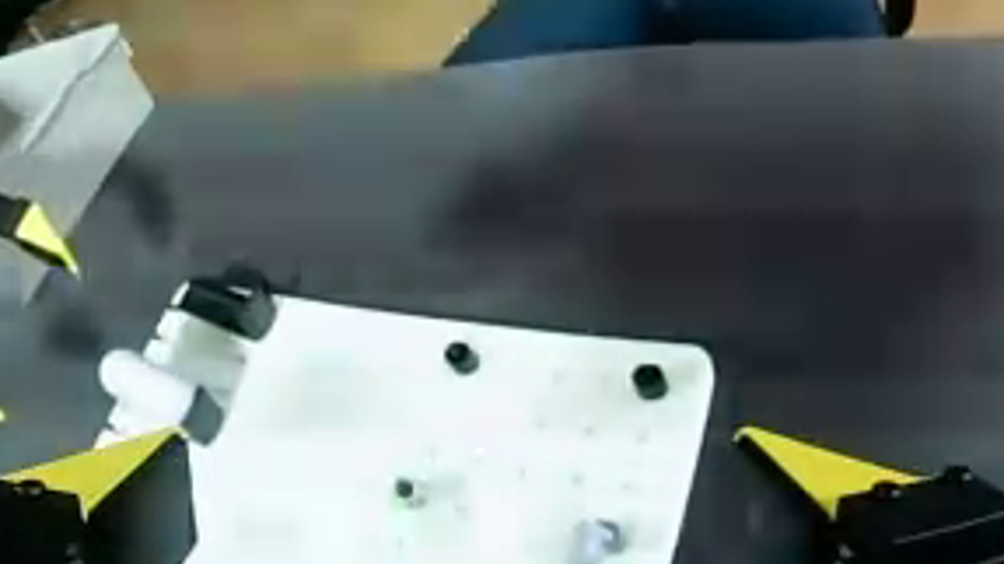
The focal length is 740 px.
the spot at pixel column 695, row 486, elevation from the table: 0 mm.
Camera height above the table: 260 mm.
